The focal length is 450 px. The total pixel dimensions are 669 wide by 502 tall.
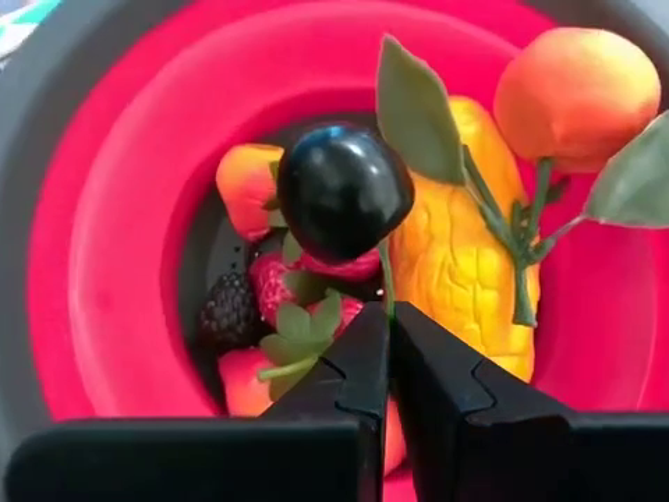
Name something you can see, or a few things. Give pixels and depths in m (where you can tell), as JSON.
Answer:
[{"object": "thin green stem", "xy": [386, 286]}, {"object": "dark purple plum", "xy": [343, 188], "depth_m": 0.086}, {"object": "red bowl", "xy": [120, 181], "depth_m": 0.139}, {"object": "yellow oblong fruit", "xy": [462, 265], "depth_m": 0.127}]

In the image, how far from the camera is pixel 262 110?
16.6cm

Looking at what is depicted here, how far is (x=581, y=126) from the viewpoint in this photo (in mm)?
115

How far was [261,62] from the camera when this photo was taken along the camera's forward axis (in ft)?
0.506

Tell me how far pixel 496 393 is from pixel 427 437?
1.7 cm

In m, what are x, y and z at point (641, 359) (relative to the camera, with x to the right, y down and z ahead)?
(0.089, 0.031, 0.126)

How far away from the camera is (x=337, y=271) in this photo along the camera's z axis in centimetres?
14.1

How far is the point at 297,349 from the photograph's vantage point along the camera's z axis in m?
0.131

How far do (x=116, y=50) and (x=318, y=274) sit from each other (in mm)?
85

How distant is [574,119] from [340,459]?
0.372ft

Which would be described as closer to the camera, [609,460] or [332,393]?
[609,460]

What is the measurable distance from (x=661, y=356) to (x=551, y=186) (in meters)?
0.057

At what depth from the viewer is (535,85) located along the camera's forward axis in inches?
4.69

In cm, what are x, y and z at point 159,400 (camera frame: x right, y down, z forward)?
(-5.0, 4.3, 13.2)

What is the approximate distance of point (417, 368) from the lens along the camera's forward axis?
0.255 ft

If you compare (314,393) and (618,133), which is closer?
(314,393)

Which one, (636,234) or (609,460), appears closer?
(609,460)

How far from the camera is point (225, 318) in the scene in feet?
0.515
